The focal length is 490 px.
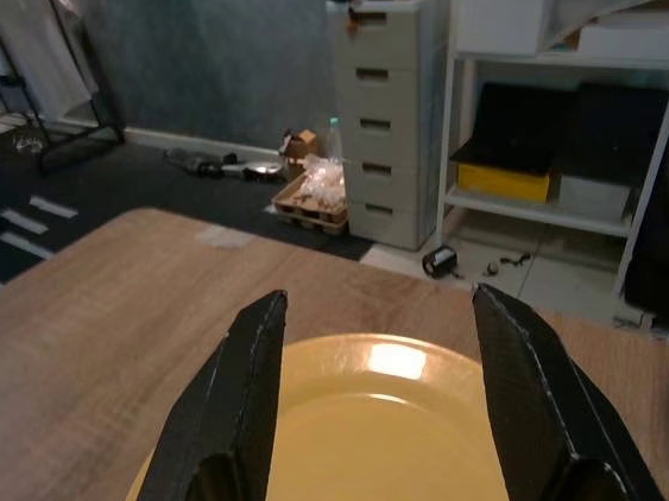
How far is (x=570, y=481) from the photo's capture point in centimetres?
6.9

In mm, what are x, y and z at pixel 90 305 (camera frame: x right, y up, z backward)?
(-193, -44, -387)

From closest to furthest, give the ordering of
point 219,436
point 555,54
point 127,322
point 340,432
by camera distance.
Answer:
point 219,436, point 340,432, point 127,322, point 555,54

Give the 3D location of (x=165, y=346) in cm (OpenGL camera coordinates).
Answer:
(-11.7, -6.6, -33.8)

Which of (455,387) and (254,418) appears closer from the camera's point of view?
(254,418)

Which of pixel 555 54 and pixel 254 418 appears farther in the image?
pixel 555 54

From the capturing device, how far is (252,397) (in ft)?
0.247

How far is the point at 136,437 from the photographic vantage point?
0.917ft

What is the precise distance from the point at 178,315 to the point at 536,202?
116.7 centimetres

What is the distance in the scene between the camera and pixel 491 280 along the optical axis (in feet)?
4.470

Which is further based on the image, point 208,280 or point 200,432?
point 208,280

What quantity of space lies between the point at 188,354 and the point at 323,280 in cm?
11.4

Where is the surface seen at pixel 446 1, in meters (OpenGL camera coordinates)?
(0.285, 0.636, -1.222)

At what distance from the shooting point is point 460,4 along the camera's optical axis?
1141 millimetres

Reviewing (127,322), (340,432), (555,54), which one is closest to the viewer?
(340,432)

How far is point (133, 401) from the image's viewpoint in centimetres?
30.1

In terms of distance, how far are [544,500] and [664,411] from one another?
0.236 meters

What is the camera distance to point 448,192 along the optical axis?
138.8 centimetres

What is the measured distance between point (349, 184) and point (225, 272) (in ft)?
3.605

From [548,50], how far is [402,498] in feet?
3.871

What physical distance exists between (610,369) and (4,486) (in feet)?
1.120

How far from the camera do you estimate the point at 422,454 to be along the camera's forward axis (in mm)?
241

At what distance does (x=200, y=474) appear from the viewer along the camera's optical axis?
2.51 inches
